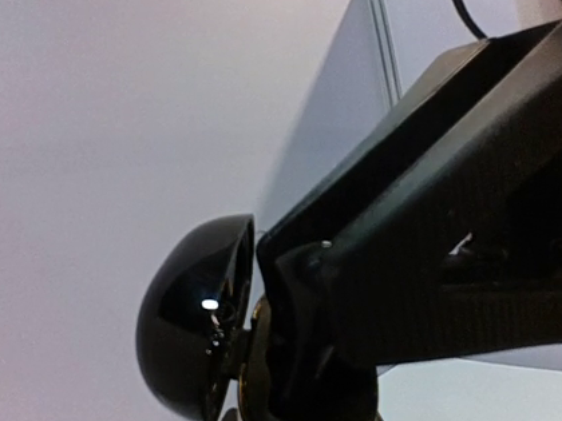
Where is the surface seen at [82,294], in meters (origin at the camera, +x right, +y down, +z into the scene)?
(-0.265, 0.113, 0.562)

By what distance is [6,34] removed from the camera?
1.652 ft

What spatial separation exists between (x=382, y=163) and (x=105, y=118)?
590 mm

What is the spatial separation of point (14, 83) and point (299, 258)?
593mm

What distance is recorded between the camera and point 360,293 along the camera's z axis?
0.176 feet

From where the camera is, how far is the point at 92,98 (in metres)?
0.585

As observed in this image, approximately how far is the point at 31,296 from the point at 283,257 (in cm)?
55.8

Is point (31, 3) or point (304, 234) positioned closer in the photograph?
point (304, 234)

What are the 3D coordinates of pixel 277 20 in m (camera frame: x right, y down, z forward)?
(-0.008, -0.356, 0.804)

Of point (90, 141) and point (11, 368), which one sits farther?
point (90, 141)

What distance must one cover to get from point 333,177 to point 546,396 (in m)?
0.786

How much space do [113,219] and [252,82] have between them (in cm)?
33.7

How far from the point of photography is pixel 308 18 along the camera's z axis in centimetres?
85.7

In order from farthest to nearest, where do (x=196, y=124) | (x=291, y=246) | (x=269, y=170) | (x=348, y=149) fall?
1. (x=348, y=149)
2. (x=269, y=170)
3. (x=196, y=124)
4. (x=291, y=246)

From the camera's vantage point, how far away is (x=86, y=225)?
22.56 inches

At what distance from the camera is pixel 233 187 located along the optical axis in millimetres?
726

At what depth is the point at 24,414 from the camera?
0.493 metres

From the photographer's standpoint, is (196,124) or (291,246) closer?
(291,246)

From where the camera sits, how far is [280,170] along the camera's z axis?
78.8 centimetres

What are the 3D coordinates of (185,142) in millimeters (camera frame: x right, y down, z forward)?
(-145, -103, 676)

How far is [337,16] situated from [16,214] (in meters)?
0.742

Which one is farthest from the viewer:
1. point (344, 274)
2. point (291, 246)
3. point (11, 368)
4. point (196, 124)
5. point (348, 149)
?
point (348, 149)

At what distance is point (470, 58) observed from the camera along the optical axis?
94 mm
